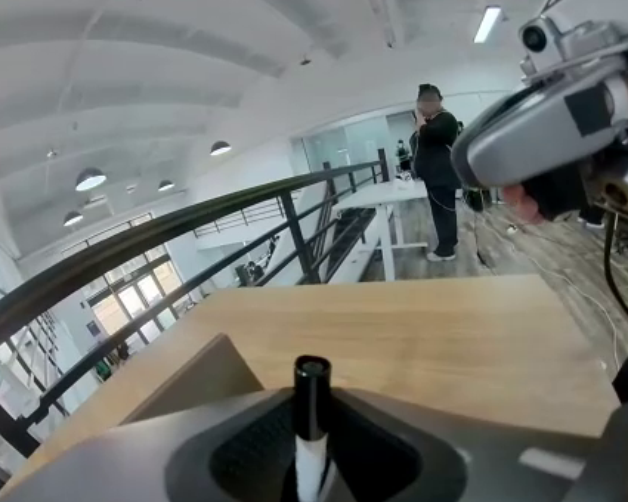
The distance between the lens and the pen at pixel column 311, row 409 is 4 inches.
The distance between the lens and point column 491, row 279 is 14 inches.
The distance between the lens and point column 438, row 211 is 68 inches.
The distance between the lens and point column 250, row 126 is 202 inches.
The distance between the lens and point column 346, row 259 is 85 inches.
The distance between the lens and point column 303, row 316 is 16 inches.
